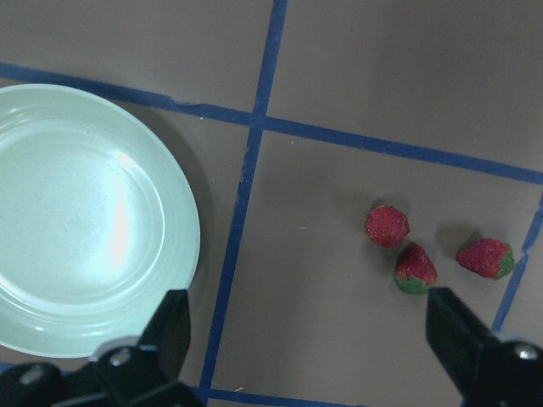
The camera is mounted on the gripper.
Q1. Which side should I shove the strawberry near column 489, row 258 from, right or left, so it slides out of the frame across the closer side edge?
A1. Left

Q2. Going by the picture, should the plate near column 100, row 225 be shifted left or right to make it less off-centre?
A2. Right

